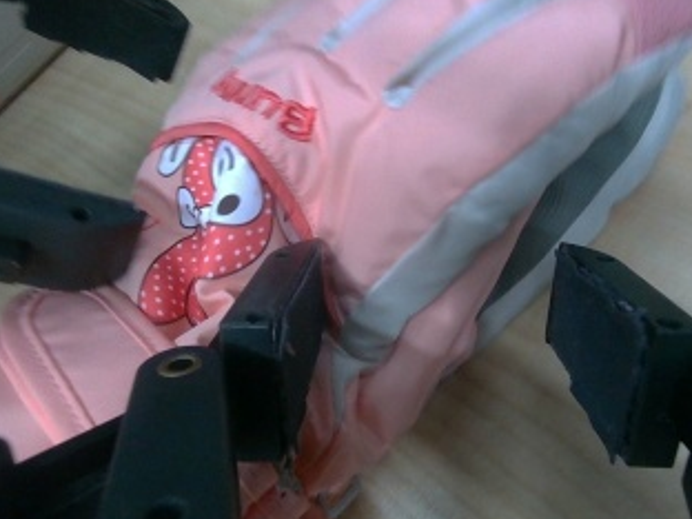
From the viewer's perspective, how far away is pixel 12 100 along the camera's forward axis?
25.8 centimetres

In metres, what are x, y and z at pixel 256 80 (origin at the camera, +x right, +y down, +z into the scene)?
(-0.020, -0.040, 0.110)

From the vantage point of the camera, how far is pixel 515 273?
0.139 m

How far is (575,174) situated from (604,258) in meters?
0.055

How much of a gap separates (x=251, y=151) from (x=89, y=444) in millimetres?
64

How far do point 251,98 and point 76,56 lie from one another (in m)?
0.202

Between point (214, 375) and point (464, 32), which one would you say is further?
point (464, 32)

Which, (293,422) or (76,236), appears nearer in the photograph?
(293,422)

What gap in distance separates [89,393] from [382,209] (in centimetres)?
6.1

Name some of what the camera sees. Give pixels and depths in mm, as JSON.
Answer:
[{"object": "glove", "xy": [453, 138], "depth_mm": 90}]

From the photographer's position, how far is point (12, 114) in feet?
0.837

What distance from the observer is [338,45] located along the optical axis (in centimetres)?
10.7

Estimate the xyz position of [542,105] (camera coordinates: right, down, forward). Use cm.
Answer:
(3.7, -2.9, 8.7)

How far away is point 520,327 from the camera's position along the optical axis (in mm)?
140

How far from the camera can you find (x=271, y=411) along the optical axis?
0.229 ft

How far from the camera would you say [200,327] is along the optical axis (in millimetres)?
86

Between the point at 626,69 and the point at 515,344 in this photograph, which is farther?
the point at 515,344

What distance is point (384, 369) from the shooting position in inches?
4.14
